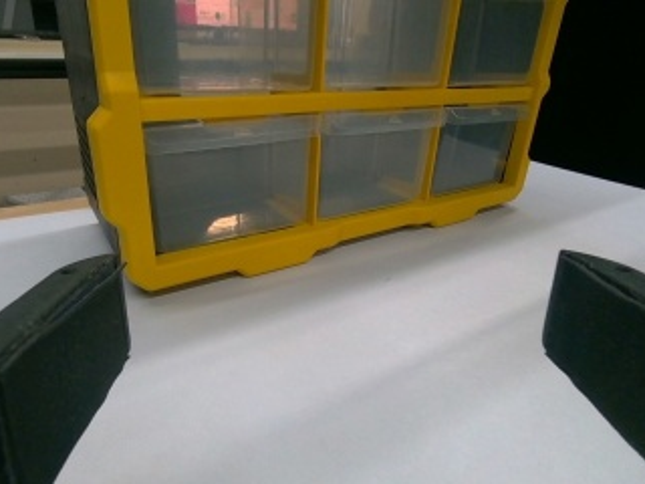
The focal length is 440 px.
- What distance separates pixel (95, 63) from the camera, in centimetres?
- 21.2 cm.
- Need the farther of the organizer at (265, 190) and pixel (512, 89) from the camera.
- Pixel (512, 89).
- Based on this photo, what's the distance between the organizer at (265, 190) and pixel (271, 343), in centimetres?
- 11.0 cm.
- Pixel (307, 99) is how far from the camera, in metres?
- 0.278 m.
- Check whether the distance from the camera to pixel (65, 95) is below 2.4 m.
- Yes.
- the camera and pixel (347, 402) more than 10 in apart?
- No.
